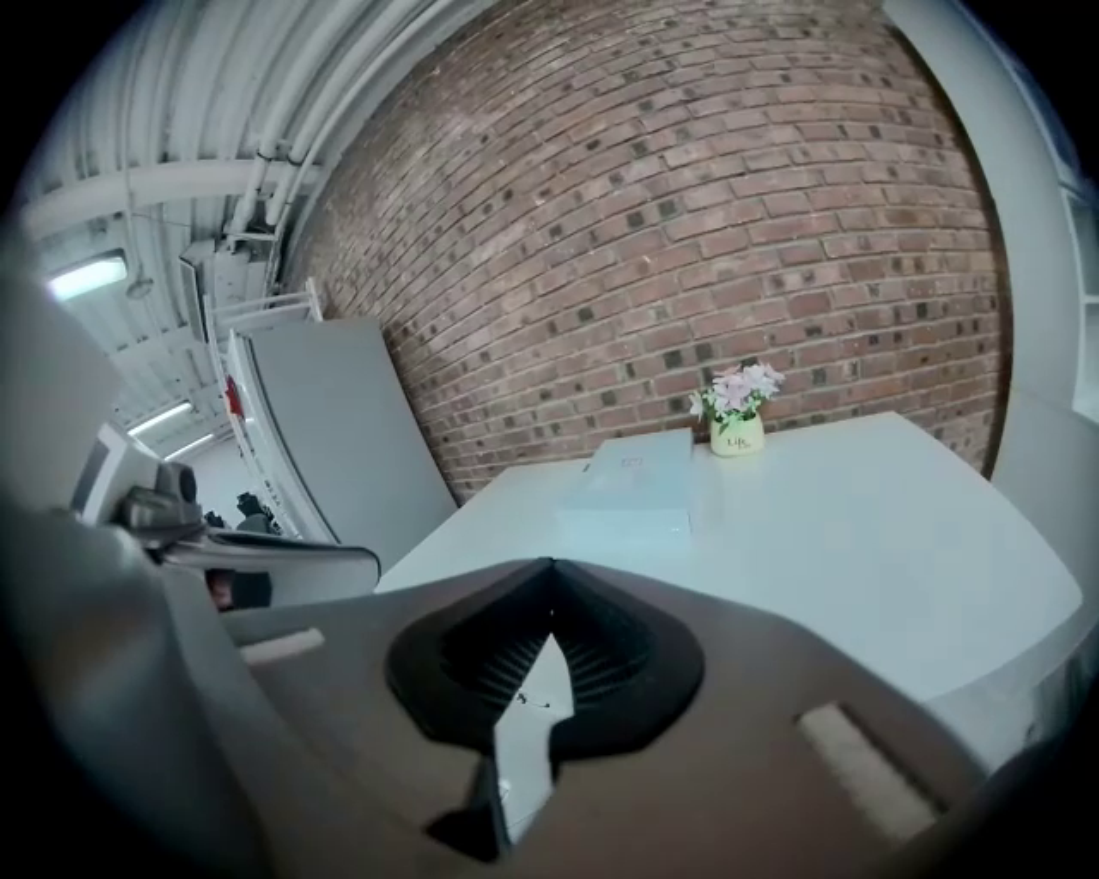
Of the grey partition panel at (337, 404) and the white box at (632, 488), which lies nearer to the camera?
white box

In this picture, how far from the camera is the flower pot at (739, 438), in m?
0.488

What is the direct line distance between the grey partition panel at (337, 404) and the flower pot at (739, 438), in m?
1.152

